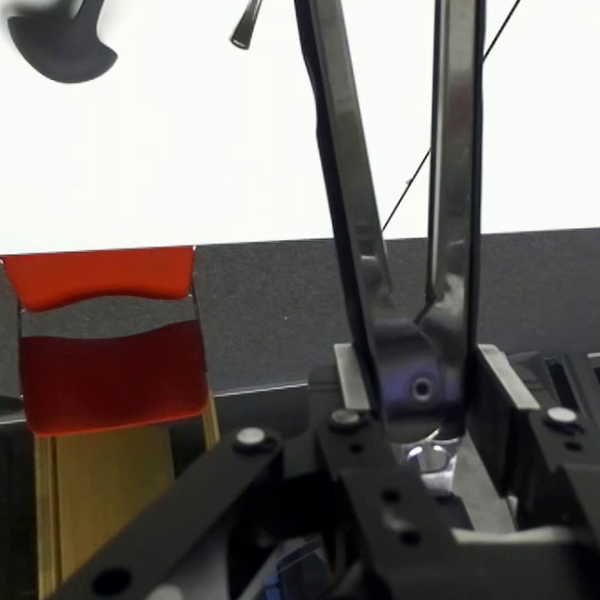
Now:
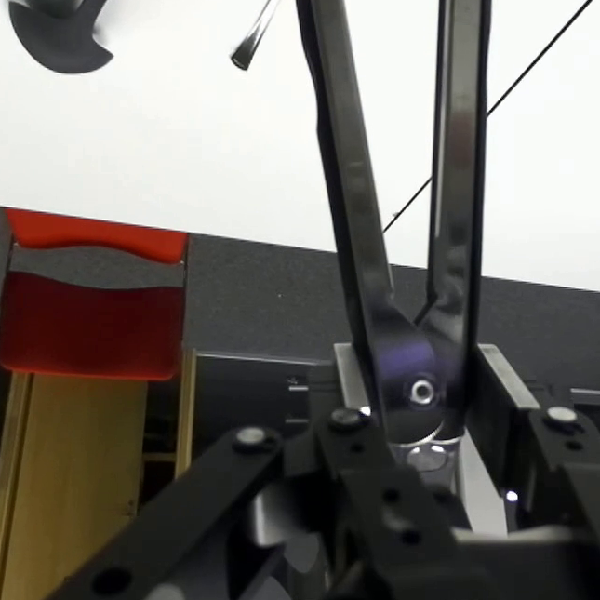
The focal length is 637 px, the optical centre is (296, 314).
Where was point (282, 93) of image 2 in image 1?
[284, 68]
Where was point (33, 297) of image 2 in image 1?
[50, 360]
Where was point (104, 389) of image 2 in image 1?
[128, 451]
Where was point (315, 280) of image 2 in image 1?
[318, 294]
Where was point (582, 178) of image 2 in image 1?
[587, 102]
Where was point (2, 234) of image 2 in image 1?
[1, 312]
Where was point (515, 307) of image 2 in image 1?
[518, 281]
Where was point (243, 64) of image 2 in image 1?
[243, 43]
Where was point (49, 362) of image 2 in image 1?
[79, 419]
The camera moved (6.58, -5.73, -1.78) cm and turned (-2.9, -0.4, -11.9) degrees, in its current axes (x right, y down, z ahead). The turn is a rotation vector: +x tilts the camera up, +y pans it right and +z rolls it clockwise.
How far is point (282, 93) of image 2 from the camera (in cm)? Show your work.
Same point in image 1: (284, 68)
Lens distortion: small
With the camera's turn undone = (284, 68) rotated by (2.9, 0.4, 11.9) degrees = (344, 34)
Parallax in x = 344 − 282 = 62 px
Pixels from centre = 344 − 296 = 48 px
Depth = (focal length × move right − pixels from centre × move ahead) ÷ parallax = (637 × 6.58 − 48 × (-1.78)) ÷ 62 = (4191.46 − (-85.44)) ÷ 62 = 4276.9 ÷ 62 = 69.0 cm
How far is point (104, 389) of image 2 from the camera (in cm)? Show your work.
Same point in image 1: (128, 451)
Lens distortion: small
With the camera's turn undone = (128, 451) rotated by (2.9, 0.4, 11.9) degrees = (113, 381)
Parallax in x = 113 − 104 = 9 px, too small to triangulate
Estimated depth ≈ 427.8 cm
